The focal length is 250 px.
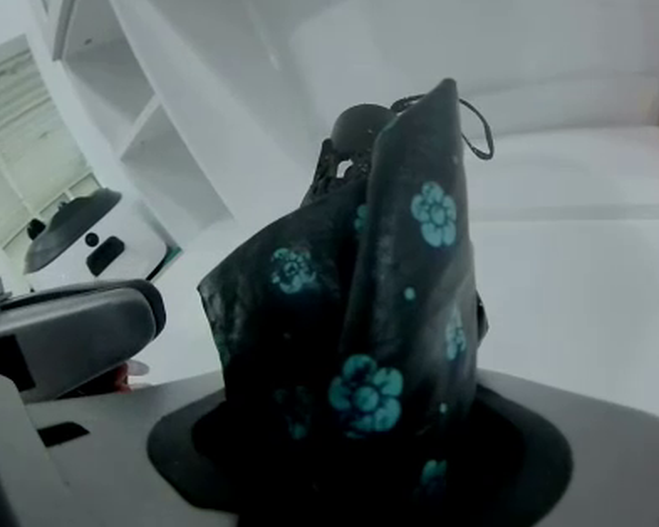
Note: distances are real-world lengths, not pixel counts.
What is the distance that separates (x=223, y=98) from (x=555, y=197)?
17.47 inches

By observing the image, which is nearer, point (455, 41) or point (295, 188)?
point (455, 41)

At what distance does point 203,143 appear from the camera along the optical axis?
0.307 meters

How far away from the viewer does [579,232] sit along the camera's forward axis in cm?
15.9

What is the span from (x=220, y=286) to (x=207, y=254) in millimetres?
468

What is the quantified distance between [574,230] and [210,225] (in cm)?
68.2

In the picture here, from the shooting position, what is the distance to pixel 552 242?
169 millimetres

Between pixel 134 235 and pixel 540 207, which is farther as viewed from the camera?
pixel 134 235

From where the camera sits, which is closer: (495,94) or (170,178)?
(495,94)

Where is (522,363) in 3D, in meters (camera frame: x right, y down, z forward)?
(0.117, 0.065, 0.128)

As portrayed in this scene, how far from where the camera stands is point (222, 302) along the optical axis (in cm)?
7.0

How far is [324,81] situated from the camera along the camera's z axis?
39.7cm

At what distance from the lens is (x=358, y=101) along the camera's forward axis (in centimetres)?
39.9

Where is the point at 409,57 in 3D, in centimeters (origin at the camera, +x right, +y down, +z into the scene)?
(12.1, -31.9, 30.7)

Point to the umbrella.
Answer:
[373,309]

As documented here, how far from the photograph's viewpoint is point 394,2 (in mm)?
254

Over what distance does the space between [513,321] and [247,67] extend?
0.492 m

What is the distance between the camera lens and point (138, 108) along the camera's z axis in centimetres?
43.2
